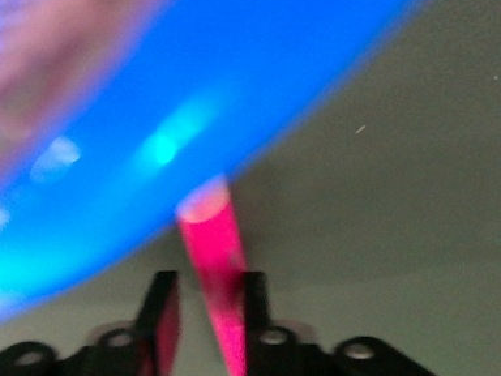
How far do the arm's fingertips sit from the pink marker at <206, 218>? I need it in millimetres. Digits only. 46
